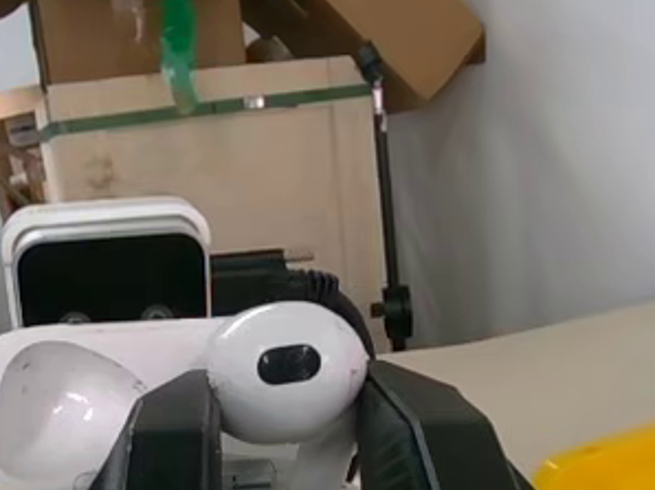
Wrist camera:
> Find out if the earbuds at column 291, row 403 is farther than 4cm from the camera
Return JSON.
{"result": true}
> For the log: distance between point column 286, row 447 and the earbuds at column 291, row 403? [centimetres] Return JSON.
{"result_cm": 1.3}
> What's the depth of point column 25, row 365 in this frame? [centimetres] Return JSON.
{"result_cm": 11.3}
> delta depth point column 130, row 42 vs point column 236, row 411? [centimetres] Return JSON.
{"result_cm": 93.3}
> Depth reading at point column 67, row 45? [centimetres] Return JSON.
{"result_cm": 100.7}
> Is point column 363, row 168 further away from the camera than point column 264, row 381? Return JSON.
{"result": true}
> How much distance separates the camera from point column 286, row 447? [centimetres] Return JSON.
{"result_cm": 10.4}
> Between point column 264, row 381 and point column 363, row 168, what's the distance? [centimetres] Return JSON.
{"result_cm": 103.8}
